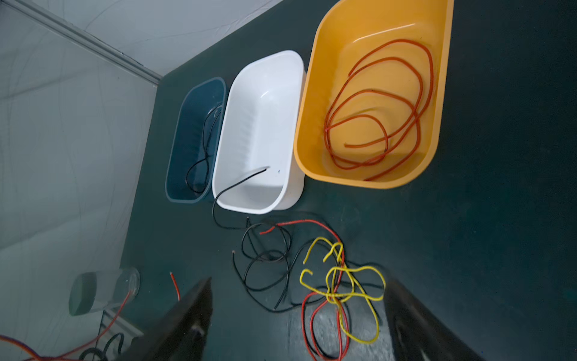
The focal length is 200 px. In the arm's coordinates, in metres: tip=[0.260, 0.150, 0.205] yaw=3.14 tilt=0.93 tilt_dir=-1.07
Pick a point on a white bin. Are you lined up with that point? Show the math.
White bin: at (261, 113)
Spot straight below the gripper: (381, 260)
Offset right in the picture ≈ -0.197 m
Offset up in the picture ≈ 0.258 m
Picture right, in the arm's axes = (cos(yaw), sin(yaw)) = (cos(3.14), sin(3.14)) = (-1.000, 0.002)
Picture up, in the arm's axes = (-sin(yaw), cos(yaw)) = (-0.002, -1.000)
Move = offset right × picture right + offset up × picture up = -0.197 × (-1.000, 0.002) + 0.258 × (-0.002, -1.000) = (0.196, -0.258) m
New position = tip + move = (0.260, 0.150) + (0.196, -0.258) = (0.456, -0.108) m
Length of the move = √(0.196² + (-0.258)²) = 0.324 m
Lined up (within 0.02 m)? 0.324 ≥ 0.02, so no
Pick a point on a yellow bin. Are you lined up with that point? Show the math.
Yellow bin: at (359, 24)
Spot straight below the gripper: (381, 260)
Offset right in the picture ≈ 0.017 m, ignoring height (the point only appears left of the landing spot because of the viewpoint)
Offset up in the picture ≈ 0.311 m
Picture right, in the arm's axes = (cos(yaw), sin(yaw)) = (cos(3.14), sin(3.14)) = (-1.000, 0.002)
Picture up, in the arm's axes = (-sin(yaw), cos(yaw)) = (-0.002, -1.000)
Move = offset right × picture right + offset up × picture up = 0.017 × (-1.000, 0.002) + 0.311 × (-0.002, -1.000) = (-0.018, -0.311) m
New position = tip + move = (0.260, 0.150) + (-0.018, -0.311) = (0.242, -0.161) m
Length of the move = √((-0.018)² + (-0.311)²) = 0.312 m
Lined up (within 0.02 m)? 0.312 ≥ 0.02, so no
